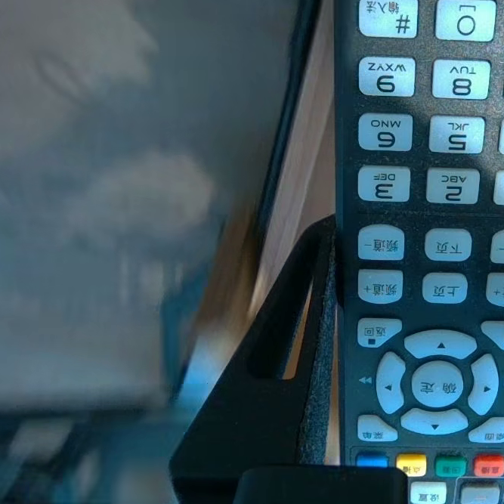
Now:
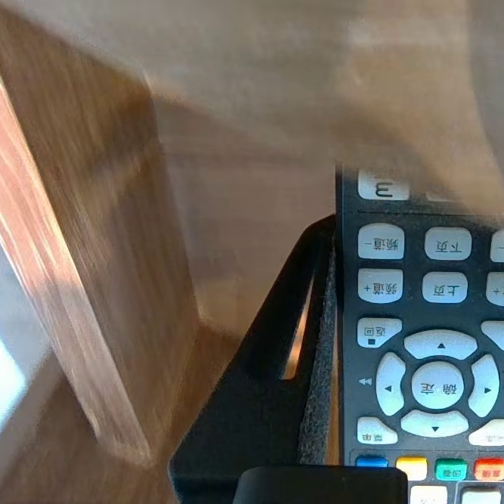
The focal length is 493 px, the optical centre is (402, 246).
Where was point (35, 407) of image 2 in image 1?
[229, 270]
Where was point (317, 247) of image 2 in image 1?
on the gripper
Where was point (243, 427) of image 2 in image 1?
on the gripper
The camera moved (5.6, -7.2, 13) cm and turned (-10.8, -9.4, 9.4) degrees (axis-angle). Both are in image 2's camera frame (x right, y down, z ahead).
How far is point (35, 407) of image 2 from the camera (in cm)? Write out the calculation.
Match in image 1: (229, 270)
Lens distortion: small
With the camera's turn undone = (229, 270) rotated by (10.8, 9.4, -9.4) degrees = (313, 198)
Shift in x = 313 - 35 = 278 px
Pixels from centre = 313 - 402 = -89 px
Depth = (focal length · move right - pixels from centre · move ahead) / shift = (493 · 5.6 - (-89) · 13) / 278 = (2760.8 - (-1157)) / 278 = 3917.8 / 278 = 14.1 cm
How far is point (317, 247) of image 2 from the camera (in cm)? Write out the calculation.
Match in image 1: it moves with the camera, so can't triangulate
Estimated depth ≈ 11.6 cm
